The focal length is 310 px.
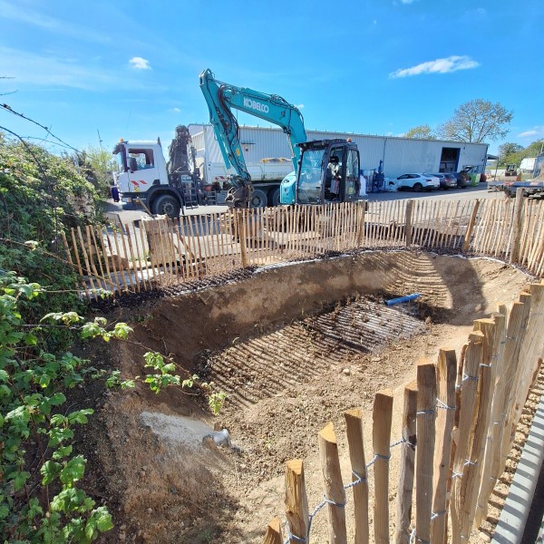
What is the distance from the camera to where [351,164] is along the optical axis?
9914 millimetres

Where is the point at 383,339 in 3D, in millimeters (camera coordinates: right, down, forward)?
(2079, 1264, 5773)

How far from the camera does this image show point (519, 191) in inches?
249

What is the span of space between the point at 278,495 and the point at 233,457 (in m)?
0.68

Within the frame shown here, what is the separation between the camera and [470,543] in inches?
77.0

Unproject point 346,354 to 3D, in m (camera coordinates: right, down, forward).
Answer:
(1.30, 1.45, 5.38)

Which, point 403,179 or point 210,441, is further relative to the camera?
point 403,179

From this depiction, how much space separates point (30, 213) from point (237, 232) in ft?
11.5

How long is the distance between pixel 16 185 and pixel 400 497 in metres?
4.98

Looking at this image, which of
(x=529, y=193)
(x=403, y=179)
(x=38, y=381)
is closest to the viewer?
(x=38, y=381)

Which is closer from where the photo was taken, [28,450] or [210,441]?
[28,450]

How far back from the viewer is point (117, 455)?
9.20ft

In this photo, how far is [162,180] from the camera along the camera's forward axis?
12797mm

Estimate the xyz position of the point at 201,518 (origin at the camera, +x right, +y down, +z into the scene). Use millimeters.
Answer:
(-626, 2195, 2750)

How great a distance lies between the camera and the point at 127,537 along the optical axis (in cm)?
237

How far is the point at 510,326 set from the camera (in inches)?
72.3

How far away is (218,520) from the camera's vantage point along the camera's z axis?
2760mm

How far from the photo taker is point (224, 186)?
51.3 ft

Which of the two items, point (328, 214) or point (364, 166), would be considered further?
point (364, 166)

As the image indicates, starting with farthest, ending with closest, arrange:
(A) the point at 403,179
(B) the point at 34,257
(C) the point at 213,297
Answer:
(A) the point at 403,179, (C) the point at 213,297, (B) the point at 34,257

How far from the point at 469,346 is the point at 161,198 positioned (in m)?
12.6

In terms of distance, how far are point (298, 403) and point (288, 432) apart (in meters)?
0.51

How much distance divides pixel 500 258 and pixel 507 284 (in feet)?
3.76
